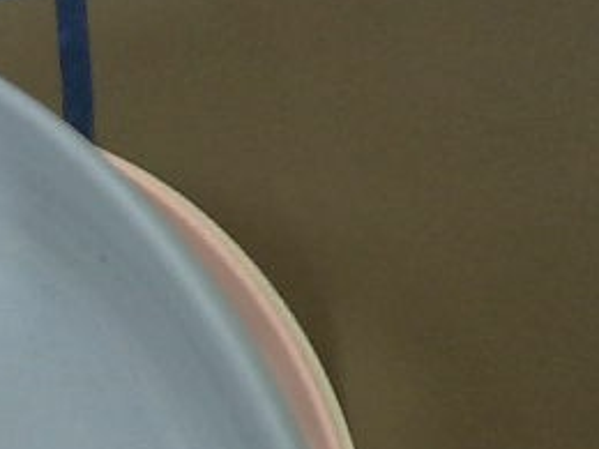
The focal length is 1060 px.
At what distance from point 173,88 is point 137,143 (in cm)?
1.9

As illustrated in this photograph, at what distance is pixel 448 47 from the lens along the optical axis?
0.274m

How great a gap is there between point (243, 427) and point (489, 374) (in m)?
0.122

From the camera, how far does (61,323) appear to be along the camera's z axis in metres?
0.181

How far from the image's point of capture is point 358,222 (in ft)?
0.923

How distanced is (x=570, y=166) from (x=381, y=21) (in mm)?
61

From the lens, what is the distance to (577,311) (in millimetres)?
266

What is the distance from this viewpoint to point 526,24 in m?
0.268

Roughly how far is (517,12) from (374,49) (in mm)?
38

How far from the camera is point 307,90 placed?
0.934ft

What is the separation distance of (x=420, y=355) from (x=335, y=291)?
0.028 metres

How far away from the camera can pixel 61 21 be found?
30.6cm

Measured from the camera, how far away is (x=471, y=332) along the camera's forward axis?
27.3 centimetres

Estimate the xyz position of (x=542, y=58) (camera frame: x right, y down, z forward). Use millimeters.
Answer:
(61, -42, 267)

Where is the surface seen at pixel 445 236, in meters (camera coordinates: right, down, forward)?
(0.038, 0.003, 0.275)

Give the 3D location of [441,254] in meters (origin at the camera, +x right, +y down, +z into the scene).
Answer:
(0.036, 0.008, 0.275)

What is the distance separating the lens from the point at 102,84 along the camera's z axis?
303 mm
